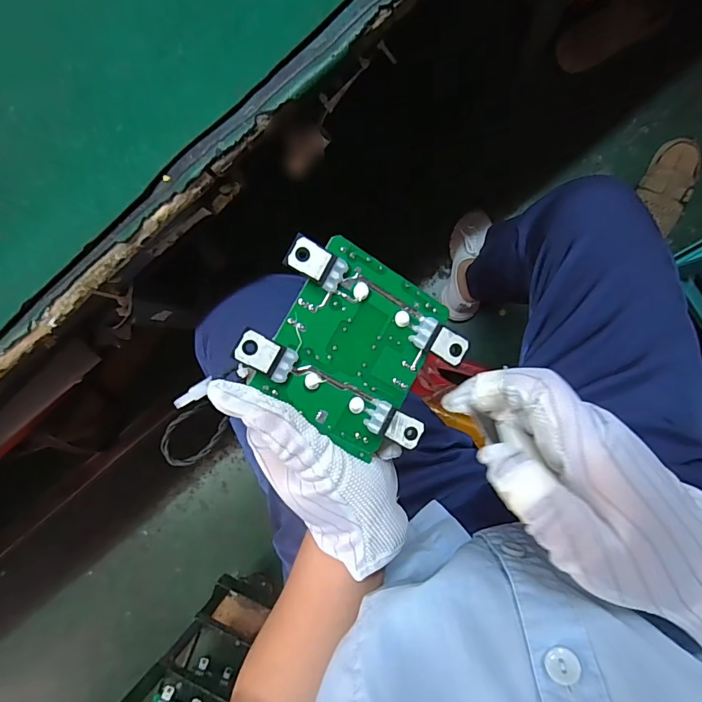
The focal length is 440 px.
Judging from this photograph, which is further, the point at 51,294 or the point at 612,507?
the point at 51,294

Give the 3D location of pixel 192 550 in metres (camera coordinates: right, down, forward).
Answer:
(-0.408, 0.513, 1.135)

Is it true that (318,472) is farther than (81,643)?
No

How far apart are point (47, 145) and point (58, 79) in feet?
0.166

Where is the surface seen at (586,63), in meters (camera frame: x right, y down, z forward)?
(0.469, -0.573, 0.881)

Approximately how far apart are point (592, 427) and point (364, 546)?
0.126m

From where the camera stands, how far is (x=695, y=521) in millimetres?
187

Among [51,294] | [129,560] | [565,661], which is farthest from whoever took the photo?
[129,560]

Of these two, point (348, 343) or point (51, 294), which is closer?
point (348, 343)

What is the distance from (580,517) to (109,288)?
0.375 metres

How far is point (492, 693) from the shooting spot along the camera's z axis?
0.177 metres

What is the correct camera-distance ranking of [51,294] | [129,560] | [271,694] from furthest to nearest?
1. [129,560]
2. [51,294]
3. [271,694]

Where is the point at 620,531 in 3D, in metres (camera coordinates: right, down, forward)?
(0.105, 0.071, 0.173)

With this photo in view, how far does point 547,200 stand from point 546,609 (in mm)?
468

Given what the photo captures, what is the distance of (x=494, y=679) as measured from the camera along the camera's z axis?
18.0cm

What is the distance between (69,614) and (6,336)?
1120 millimetres

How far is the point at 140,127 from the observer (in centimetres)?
31.8

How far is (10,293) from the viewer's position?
0.329m

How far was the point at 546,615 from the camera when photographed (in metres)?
0.188

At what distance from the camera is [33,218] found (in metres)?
0.332

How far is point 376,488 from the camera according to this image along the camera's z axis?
22.7cm

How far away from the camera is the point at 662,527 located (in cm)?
17.7

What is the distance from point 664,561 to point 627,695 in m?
0.050
